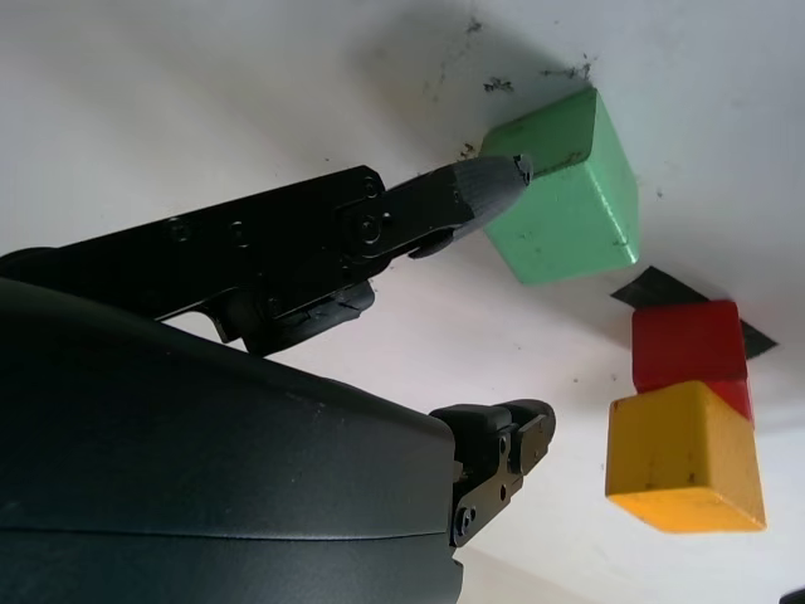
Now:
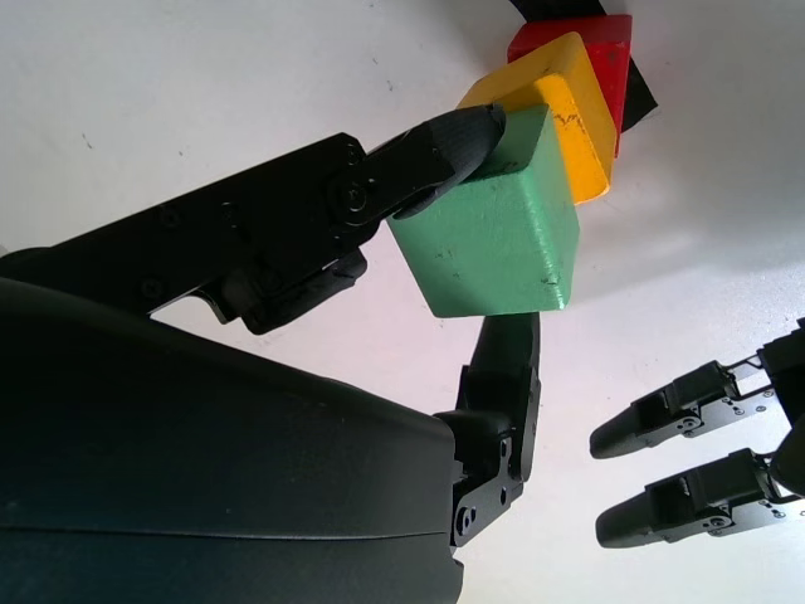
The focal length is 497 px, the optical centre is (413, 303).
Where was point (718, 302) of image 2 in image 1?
out of view
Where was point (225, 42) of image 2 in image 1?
[357, 331]
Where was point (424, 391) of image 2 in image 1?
[588, 507]
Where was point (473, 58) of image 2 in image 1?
[577, 325]
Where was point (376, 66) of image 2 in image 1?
[490, 335]
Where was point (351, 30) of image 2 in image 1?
[463, 318]
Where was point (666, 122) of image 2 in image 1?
[777, 348]
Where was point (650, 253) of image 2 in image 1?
[789, 421]
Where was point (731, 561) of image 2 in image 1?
out of view
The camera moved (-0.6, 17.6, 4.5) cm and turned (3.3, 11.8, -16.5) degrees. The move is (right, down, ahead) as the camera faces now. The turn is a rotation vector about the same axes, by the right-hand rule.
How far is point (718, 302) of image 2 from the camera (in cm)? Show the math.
In image 1: out of view, so can't triangulate
Estimated depth: about 29.7 cm
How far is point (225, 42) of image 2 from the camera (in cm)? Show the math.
In image 1: (357, 331)
Lens distortion: small
Corrected for the turn = (357, 331) rotated by (-3.3, -11.8, 16.5) degrees = (240, 328)
Disparity in y = 328 - 42 = 286 px
Pixels from centre = 328 - 303 = 25 px
Depth = (focal length * move down - pixels from centre * move ahead) / disparity = (497 * 17.6 - 25 * 4.5) / 286 = (8747.2 - 112.5) / 286 = 8634.7 / 286 = 30.2 cm
